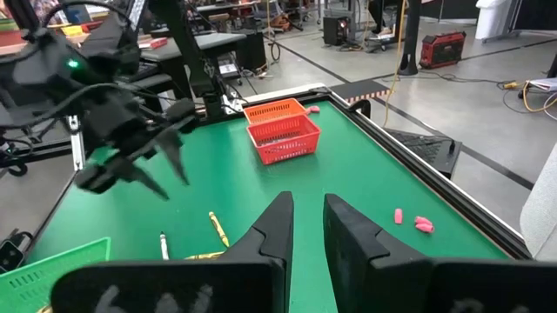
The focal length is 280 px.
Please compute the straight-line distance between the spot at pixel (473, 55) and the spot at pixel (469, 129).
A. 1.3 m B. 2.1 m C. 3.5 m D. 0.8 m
B. 2.1 m
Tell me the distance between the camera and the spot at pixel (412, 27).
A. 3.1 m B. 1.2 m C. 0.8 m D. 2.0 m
A. 3.1 m
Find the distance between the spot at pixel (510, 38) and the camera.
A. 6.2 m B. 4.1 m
B. 4.1 m
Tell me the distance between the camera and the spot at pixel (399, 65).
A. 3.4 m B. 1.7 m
A. 3.4 m
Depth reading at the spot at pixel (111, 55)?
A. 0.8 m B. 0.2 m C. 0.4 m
C. 0.4 m
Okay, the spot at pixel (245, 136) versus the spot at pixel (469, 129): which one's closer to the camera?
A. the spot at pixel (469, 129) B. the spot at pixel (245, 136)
B. the spot at pixel (245, 136)
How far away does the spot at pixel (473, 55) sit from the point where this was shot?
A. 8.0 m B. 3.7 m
B. 3.7 m
